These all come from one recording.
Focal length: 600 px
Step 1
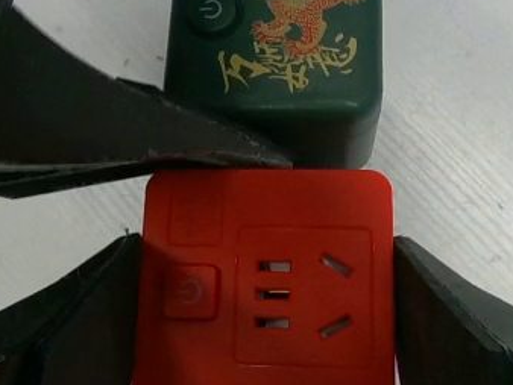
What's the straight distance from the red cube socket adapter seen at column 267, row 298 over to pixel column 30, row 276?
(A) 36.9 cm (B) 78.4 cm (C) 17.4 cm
(C) 17.4 cm
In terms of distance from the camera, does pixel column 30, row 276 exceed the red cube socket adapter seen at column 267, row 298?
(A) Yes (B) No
(A) Yes
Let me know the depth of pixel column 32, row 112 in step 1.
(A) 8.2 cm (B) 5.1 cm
(A) 8.2 cm
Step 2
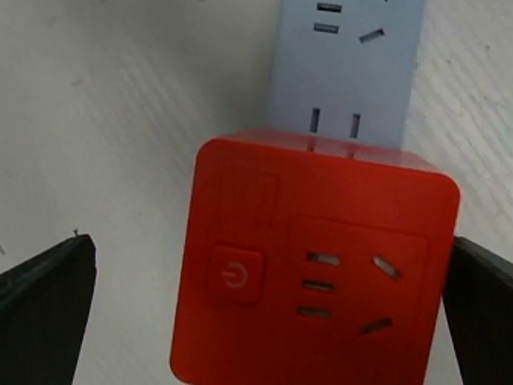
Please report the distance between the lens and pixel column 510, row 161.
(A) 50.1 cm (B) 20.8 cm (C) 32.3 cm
(B) 20.8 cm
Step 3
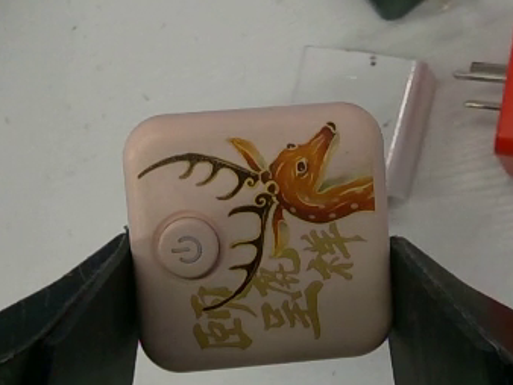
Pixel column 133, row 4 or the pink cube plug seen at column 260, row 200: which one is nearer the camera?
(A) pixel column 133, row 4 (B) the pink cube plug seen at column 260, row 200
(B) the pink cube plug seen at column 260, row 200
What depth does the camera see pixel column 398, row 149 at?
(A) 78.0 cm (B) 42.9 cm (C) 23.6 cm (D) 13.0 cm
(C) 23.6 cm
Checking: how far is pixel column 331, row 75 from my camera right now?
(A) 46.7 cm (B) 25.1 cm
(B) 25.1 cm
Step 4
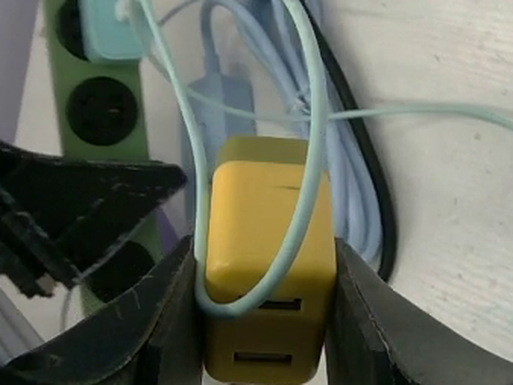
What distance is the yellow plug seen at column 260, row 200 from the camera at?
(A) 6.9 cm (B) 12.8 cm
(B) 12.8 cm
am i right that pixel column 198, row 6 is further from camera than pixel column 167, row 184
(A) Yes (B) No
(A) Yes
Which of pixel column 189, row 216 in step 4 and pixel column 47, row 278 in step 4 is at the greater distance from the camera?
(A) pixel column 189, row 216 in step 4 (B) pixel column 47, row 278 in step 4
(A) pixel column 189, row 216 in step 4
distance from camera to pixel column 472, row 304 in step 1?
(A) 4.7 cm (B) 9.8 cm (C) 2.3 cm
(B) 9.8 cm
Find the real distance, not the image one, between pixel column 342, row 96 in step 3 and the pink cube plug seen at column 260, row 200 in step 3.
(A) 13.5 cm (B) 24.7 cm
(A) 13.5 cm
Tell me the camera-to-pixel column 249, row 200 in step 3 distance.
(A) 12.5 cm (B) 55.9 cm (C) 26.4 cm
(A) 12.5 cm
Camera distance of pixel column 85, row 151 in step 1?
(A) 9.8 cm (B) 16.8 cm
(A) 9.8 cm
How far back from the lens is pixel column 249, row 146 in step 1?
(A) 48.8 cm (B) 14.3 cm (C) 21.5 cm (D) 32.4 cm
(B) 14.3 cm
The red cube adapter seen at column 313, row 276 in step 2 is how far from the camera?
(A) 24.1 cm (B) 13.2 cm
(B) 13.2 cm
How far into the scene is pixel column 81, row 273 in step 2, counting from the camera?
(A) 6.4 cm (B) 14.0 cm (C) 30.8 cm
(B) 14.0 cm
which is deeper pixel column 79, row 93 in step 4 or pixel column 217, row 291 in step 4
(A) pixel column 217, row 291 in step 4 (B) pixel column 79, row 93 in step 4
(B) pixel column 79, row 93 in step 4
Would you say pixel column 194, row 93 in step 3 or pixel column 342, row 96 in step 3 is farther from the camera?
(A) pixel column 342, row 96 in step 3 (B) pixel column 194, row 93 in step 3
(B) pixel column 194, row 93 in step 3
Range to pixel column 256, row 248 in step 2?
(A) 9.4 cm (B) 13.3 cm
(B) 13.3 cm
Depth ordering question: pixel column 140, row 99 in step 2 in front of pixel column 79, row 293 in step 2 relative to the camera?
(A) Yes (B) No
(B) No
